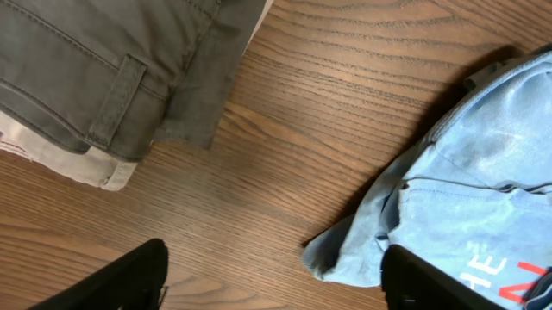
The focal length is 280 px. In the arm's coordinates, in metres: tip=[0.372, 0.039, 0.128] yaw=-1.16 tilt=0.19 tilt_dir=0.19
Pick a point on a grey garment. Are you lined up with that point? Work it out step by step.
Grey garment: pixel (100, 56)
Spot straight below the gripper: (269, 153)
Error right in the picture ≈ -0.081 m
Error up in the picture ≈ 0.067 m
Picture right, in the arm's axes = (cos(yaw), sin(yaw)) = (cos(-1.16), sin(-1.16)) = (0.399, -0.917)
Picture up, in the arm's axes = (-sin(yaw), cos(yaw)) = (0.917, 0.399)
Move = error right × picture right + error up × picture up = -0.081 × (0.399, -0.917) + 0.067 × (0.917, 0.399) = (0.029, 0.101) m
Target = tip + move = (0.372, 0.039) + (0.029, 0.101) = (0.401, 0.140) m
Length of the move = √(0.029² + 0.101²) = 0.105 m
Lined up (within 0.02 m)? 0.105 ≥ 0.02, so no
